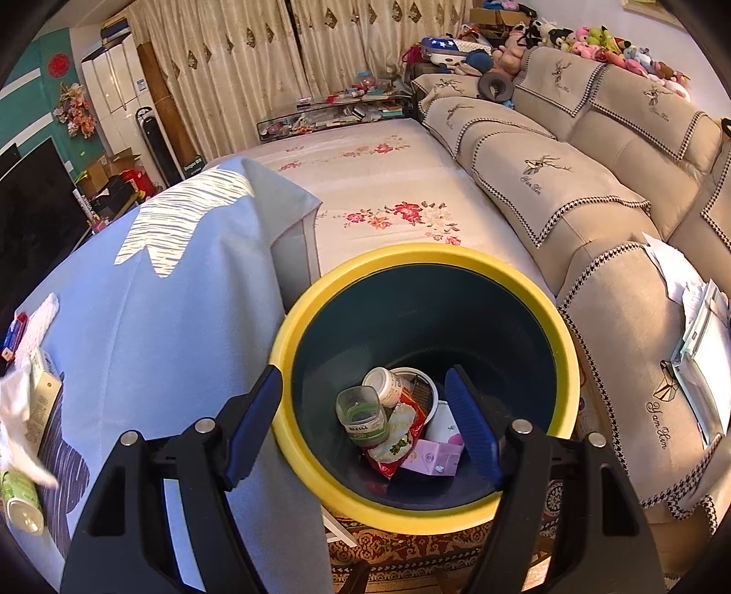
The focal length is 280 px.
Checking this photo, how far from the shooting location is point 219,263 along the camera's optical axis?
0.674 ft

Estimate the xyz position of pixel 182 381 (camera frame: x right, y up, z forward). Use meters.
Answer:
(-0.115, -0.053, 0.147)

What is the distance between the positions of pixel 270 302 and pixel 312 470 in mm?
140

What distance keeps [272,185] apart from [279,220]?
5.4 cm

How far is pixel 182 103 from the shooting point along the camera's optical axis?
5.662ft

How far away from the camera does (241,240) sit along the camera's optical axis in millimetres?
233

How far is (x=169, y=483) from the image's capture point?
4.11 inches

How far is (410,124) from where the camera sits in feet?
5.914

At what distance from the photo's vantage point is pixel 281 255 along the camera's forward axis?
43.6 cm

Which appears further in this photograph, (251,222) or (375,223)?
(375,223)

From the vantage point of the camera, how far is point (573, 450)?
0.060 m

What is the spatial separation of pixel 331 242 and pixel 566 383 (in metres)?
0.937

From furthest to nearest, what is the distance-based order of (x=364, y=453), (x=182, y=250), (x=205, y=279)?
(x=364, y=453), (x=182, y=250), (x=205, y=279)

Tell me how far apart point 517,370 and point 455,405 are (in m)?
0.174

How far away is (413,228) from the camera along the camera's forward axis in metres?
1.007

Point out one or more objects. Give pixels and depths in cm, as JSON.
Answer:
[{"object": "round yellow-rimmed bin", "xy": [319, 292], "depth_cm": 23.5}]

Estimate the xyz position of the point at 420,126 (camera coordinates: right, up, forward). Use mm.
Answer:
(423, 1268, 1754)

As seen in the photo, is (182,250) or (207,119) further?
(207,119)
